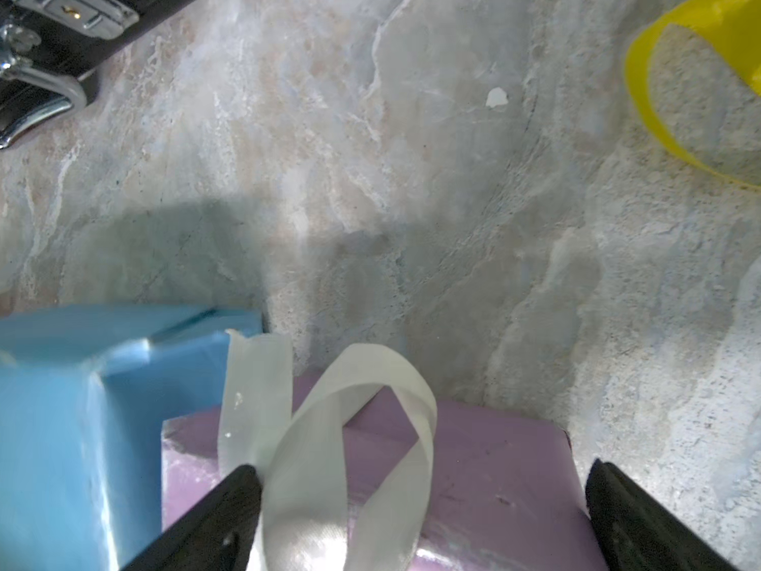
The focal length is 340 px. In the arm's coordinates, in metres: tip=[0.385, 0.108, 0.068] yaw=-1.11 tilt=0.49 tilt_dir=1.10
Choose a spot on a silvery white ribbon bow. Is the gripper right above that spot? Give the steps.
Silvery white ribbon bow: pixel (303, 562)
Where the gripper would land: (417, 483)
Offset right in the picture ≈ -0.024 m
Offset up in the picture ≈ -0.012 m
Picture right, in the arm's axes = (cos(yaw), sin(yaw)) = (cos(-1.11), sin(-1.11)) = (0.445, -0.896)
Picture up, in the arm's axes = (-sin(yaw), cos(yaw)) = (0.896, 0.445)
Move = offset right × picture right + offset up × picture up = -0.024 × (0.445, -0.896) + (-0.012) × (0.896, 0.445) = (-0.021, 0.016) m
New position = tip + move = (0.385, 0.108) + (-0.021, 0.016) = (0.364, 0.124) m
Length of the move = √((-0.021)² + 0.016²) = 0.026 m
Lined up (within 0.02 m)? 0.026 ≥ 0.02, so no
